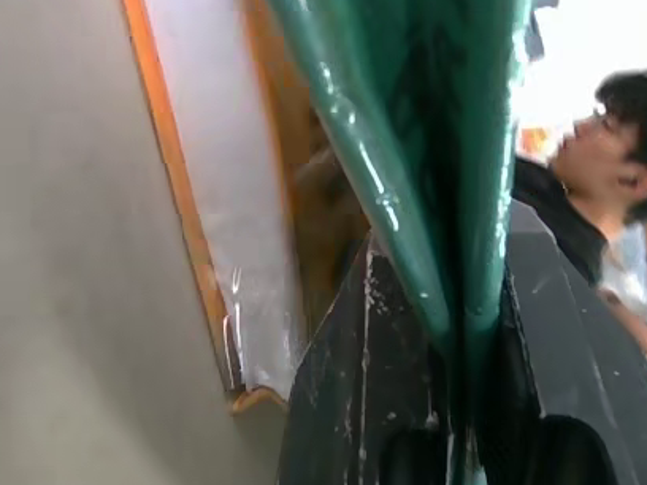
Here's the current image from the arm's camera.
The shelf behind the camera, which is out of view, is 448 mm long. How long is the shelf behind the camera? The shelf behind the camera is 448 mm long.
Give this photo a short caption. Glossy green item at a dark gripper
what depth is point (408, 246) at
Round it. 6 centimetres
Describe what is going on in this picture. A shiny green, folded-looking item comes down between the dark, scuffed fingers of a gripper. To the left is a pale surface and a whitish item with orange edges, partly covered by something clear and shiny. A person with dark hair and dark clothing is at the right, near a bright background.
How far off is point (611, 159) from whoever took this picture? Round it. 96 centimetres
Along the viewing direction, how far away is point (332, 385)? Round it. 7 centimetres
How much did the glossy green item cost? The photo doesn't show a price, so I can't tell what it cost.
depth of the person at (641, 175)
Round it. 94 centimetres
